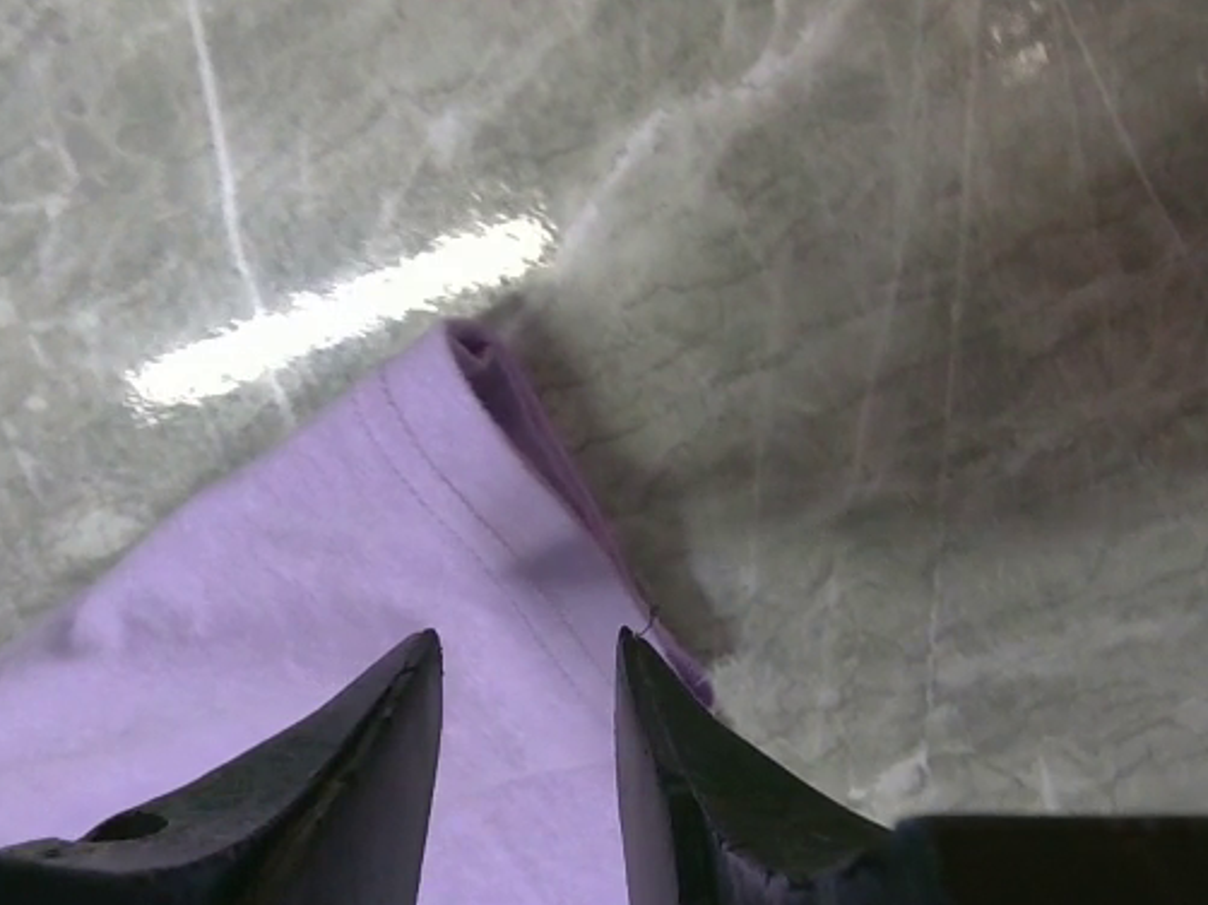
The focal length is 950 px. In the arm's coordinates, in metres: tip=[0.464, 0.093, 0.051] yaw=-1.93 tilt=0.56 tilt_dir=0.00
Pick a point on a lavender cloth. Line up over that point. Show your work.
Lavender cloth: at (429, 504)
Going straight down, the gripper lands at: (559, 597)
Error right in the picture: about -0.022 m
Error up in the picture: about 0.018 m
Picture right, in the arm's axes = (cos(yaw), sin(yaw)) = (cos(-1.93), sin(-1.93)) = (-0.352, -0.936)
Picture up, in the arm's axes = (-sin(yaw), cos(yaw)) = (0.936, -0.352)
Move = error right * picture right + error up * picture up = -0.022 * (-0.352, -0.936) + 0.018 * (0.936, -0.352) = (0.025, 0.014) m
New position = tip + move = (0.464, 0.093) + (0.025, 0.014) = (0.489, 0.107) m
Length of the move = sqrt(0.025^2 + 0.014^2) = 0.029 m
Lined up before the move (within 0.02 m)? 0.029 >= 0.02, so no
